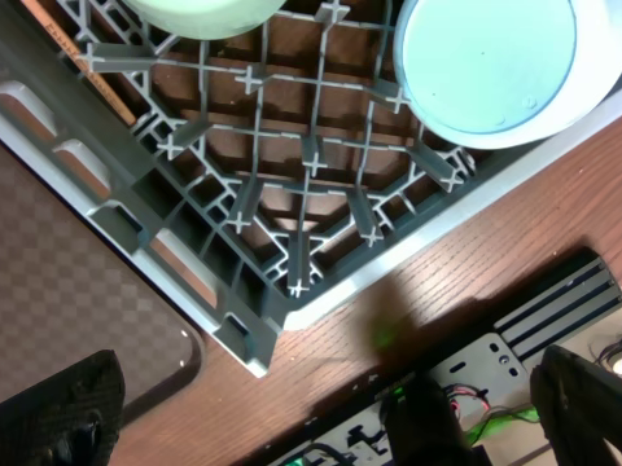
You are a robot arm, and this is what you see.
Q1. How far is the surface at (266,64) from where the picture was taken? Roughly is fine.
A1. The surface at (266,64) sits about 0.28 m away.

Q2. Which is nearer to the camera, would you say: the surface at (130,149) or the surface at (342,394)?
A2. The surface at (130,149) is the nearer one.

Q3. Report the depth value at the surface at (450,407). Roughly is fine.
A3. I'd say 0.34 m.

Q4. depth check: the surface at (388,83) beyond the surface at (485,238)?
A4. No

